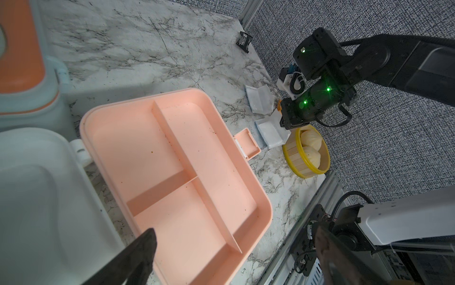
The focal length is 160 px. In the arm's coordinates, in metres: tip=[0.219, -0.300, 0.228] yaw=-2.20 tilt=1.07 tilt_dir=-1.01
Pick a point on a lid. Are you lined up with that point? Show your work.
Lid: at (60, 240)
Going straight down, the gripper lands at: (178, 235)
Error right in the image ≈ -0.094 m
Error up in the image ≈ -0.004 m
Image right, in the arm's axes = (cos(yaw), sin(yaw)) = (cos(-2.20), sin(-2.20)) = (-0.589, -0.808)
Image up, in the arm's axes = (-sin(yaw), cos(yaw)) = (0.808, -0.589)
Move = error right × image right + error up × image up = -0.094 × (-0.589, -0.808) + (-0.004) × (0.808, -0.589) = (0.052, 0.078) m
Goal = tip + move = (0.219, -0.300) + (0.052, 0.078) = (0.271, -0.222) m
Length of the move = √(0.052² + 0.078²) = 0.094 m
Lined up (within 0.02 m)? 0.094 ≥ 0.02, so no
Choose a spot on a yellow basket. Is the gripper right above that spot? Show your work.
Yellow basket: at (297, 160)
Going straight down, the gripper lands at: (178, 235)
Error right in the image ≈ 0.348 m
Error up in the image ≈ 0.183 m
Image right, in the arm's axes = (cos(yaw), sin(yaw)) = (cos(-2.20), sin(-2.20)) = (-0.589, -0.808)
Image up, in the arm's axes = (-sin(yaw), cos(yaw)) = (0.808, -0.589)
Move = error right × image right + error up × image up = 0.348 × (-0.589, -0.808) + 0.183 × (0.808, -0.589) = (-0.057, -0.389) m
Goal = tip + move = (0.219, -0.300) + (-0.057, -0.389) = (0.162, -0.689) m
Length of the move = √((-0.057)² + (-0.389)²) = 0.393 m
Lined up (within 0.02 m)? 0.393 ≥ 0.02, so no
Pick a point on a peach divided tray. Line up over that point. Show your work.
Peach divided tray: at (169, 157)
Going straight down, the gripper lands at: (178, 235)
Error right in the image ≈ -0.023 m
Error up in the image ≈ 0.078 m
Image right, in the arm's axes = (cos(yaw), sin(yaw)) = (cos(-2.20), sin(-2.20)) = (-0.589, -0.808)
Image up, in the arm's axes = (-sin(yaw), cos(yaw)) = (0.808, -0.589)
Move = error right × image right + error up × image up = -0.023 × (-0.589, -0.808) + 0.078 × (0.808, -0.589) = (0.077, -0.027) m
Goal = tip + move = (0.219, -0.300) + (0.077, -0.027) = (0.296, -0.327) m
Length of the move = √(0.077² + (-0.027)²) = 0.082 m
Already lined up (within 0.02 m)? 0.082 ≥ 0.02, so no
